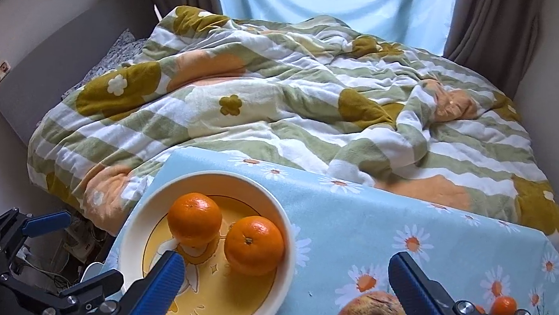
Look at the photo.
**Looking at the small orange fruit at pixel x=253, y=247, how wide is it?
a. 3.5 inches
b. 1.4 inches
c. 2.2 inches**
c

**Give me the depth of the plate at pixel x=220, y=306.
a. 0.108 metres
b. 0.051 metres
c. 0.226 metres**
c

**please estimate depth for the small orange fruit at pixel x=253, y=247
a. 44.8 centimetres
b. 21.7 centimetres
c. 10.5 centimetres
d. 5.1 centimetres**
b

